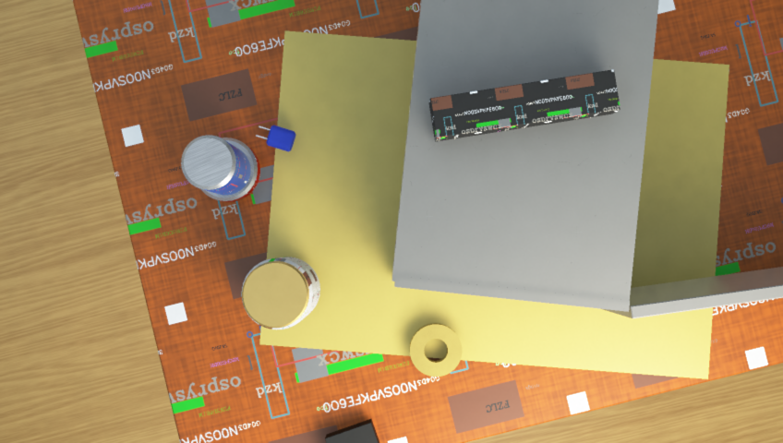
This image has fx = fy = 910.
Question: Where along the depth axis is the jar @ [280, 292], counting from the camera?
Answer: ~1.09 m.

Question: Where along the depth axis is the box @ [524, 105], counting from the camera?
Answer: ~0.96 m.

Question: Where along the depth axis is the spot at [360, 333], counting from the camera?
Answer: ~1.23 m.

